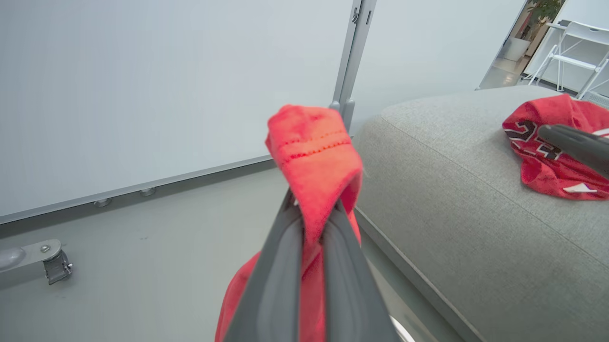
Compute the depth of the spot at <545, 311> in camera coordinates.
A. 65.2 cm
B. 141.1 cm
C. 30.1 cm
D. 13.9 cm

C. 30.1 cm

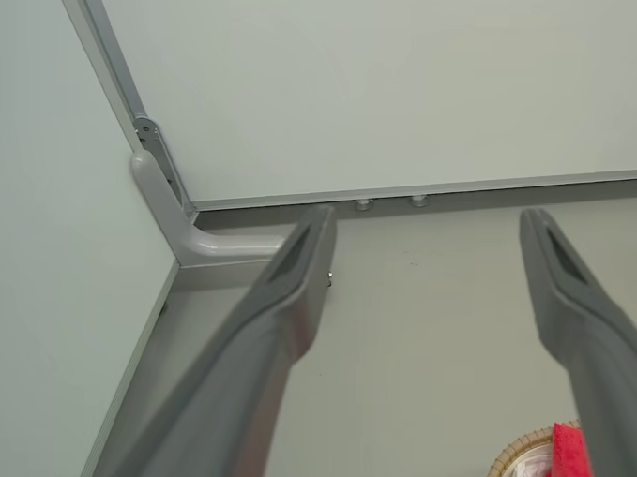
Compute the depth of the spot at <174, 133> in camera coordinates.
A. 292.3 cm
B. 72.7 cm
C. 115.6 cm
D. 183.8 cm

B. 72.7 cm

